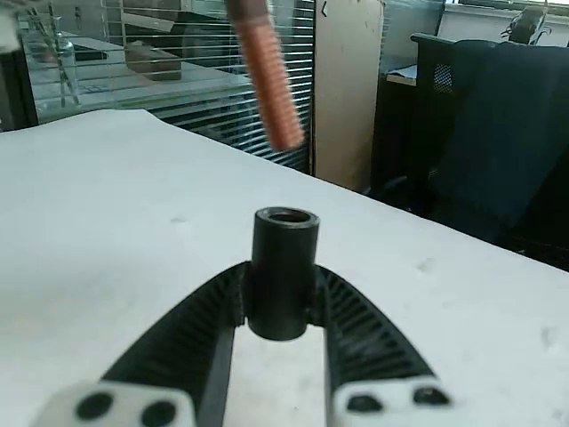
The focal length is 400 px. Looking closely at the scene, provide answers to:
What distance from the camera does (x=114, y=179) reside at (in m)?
0.48

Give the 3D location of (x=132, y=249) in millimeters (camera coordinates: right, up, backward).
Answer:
(-132, -38, -360)

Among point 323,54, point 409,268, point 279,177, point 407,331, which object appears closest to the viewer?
point 407,331

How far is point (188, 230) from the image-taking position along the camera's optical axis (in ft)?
1.29

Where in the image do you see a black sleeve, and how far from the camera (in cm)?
(284, 268), 11.8 cm

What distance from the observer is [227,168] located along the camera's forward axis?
532 mm

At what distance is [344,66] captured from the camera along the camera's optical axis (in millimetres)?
1008

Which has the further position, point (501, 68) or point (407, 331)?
point (501, 68)

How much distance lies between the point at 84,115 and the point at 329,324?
693 millimetres

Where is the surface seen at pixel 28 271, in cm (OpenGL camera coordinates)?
(-20.1, -5.2, -32.2)

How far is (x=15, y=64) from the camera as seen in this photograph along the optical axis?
1.983ft

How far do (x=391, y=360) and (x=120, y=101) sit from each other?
0.82 m

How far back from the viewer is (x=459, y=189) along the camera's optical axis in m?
0.46

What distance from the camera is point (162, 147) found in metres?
0.58

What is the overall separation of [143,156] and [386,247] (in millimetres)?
343

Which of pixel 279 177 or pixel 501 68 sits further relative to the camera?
pixel 279 177

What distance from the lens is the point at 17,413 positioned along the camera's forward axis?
21.8cm

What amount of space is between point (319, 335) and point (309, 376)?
3.6 cm
